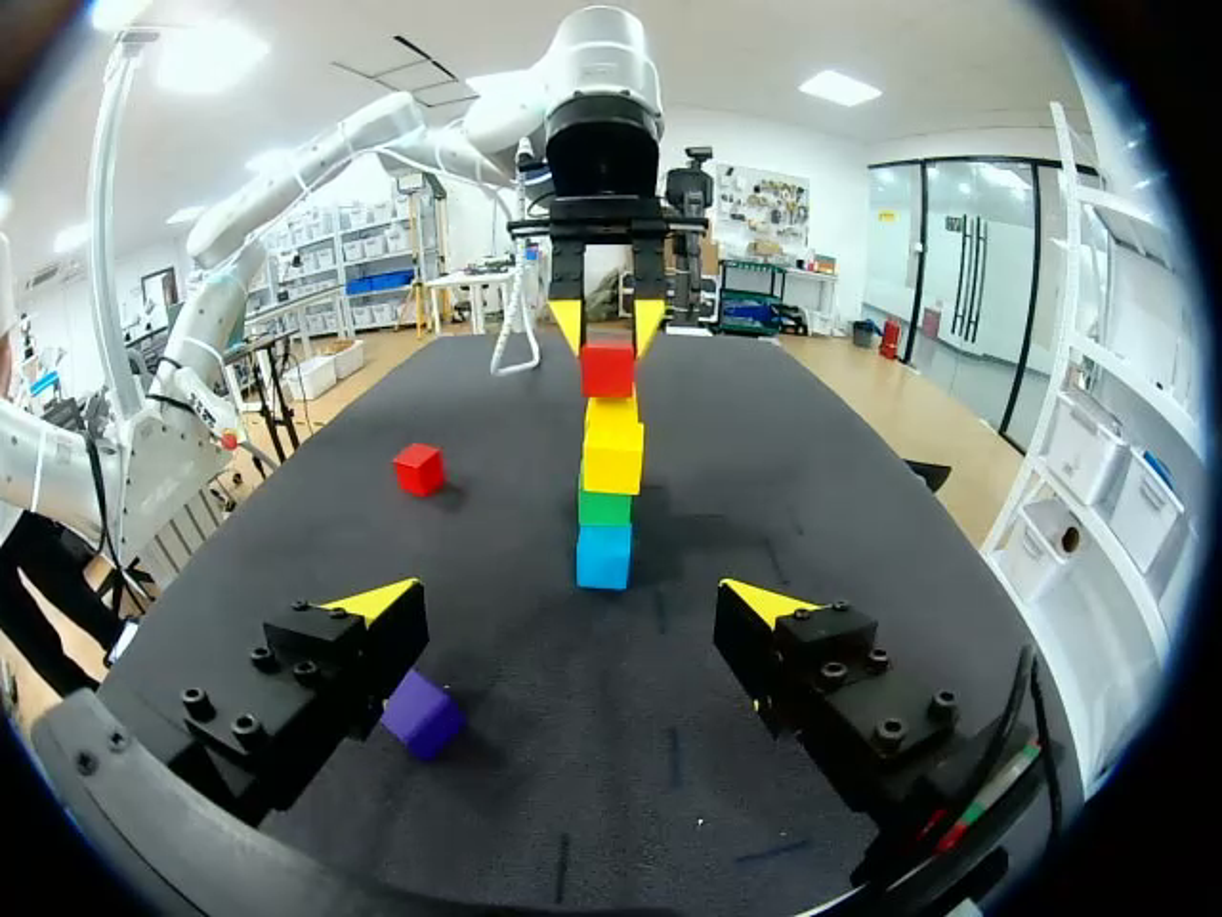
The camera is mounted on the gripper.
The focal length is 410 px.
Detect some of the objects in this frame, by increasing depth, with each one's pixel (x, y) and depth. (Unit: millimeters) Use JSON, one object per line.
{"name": "purple cube", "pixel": [419, 713], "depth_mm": 128}
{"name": "yellow cube", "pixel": [611, 453], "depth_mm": 204}
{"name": "blue cube", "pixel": [604, 553], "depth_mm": 220}
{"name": "green cube", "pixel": [594, 509], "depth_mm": 230}
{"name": "yellow cube", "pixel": [600, 411], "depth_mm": 237}
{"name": "white storage bin", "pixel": [314, 377], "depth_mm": 2503}
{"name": "white storage bin", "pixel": [350, 360], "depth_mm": 2922}

